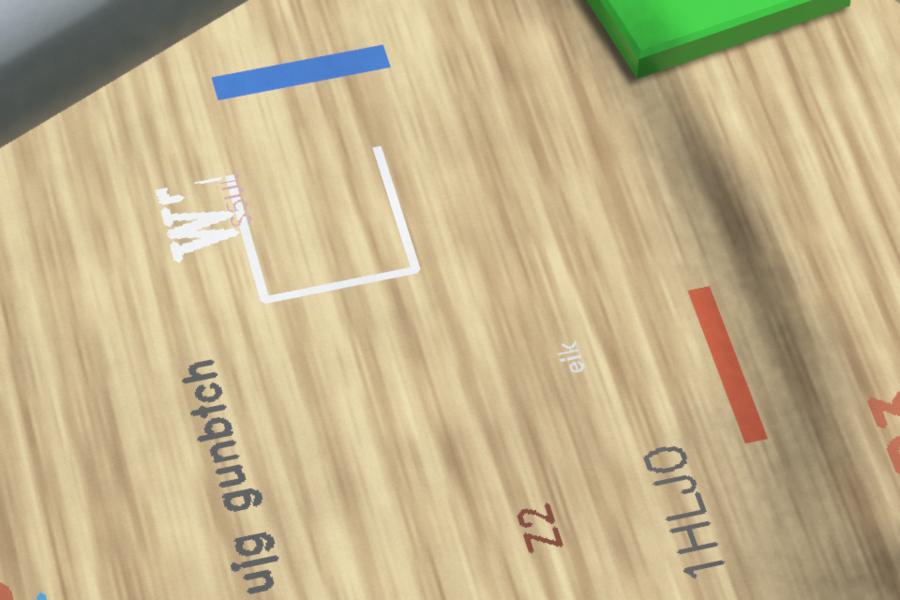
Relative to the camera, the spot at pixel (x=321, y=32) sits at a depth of 1.43 metres.
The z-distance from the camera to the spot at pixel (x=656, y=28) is 1.40 metres.
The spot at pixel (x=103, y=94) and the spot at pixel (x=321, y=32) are 0.09 metres apart.
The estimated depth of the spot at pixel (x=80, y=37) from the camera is 0.72 metres.
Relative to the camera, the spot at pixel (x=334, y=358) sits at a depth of 1.33 metres.
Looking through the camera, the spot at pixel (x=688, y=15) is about 1.41 metres away.
